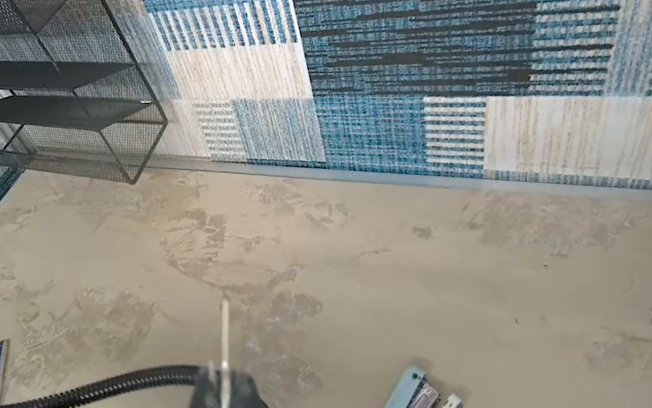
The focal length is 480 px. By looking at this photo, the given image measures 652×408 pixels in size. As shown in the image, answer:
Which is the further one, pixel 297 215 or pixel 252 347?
pixel 297 215

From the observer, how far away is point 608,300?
1.847 feet

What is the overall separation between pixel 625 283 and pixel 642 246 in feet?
0.17

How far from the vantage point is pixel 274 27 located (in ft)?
1.97

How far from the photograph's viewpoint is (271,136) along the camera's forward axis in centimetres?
74.0

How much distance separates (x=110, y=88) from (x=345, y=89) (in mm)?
348

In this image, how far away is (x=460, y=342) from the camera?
553 millimetres

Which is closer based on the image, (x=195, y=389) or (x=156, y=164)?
(x=195, y=389)

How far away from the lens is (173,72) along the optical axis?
69.1 centimetres

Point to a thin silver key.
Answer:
[224,333]

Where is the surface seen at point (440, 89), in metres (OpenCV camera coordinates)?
(0.133, -0.134, 0.622)

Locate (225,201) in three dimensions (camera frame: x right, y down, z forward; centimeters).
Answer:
(-15.4, -0.5, 72.2)

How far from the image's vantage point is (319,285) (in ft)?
2.01

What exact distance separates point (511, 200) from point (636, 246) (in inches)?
4.76

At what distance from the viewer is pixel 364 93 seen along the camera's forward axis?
64.8 centimetres

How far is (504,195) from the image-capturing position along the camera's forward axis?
2.160ft

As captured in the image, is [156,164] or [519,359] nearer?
[519,359]

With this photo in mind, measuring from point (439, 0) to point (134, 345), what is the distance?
51.7 cm
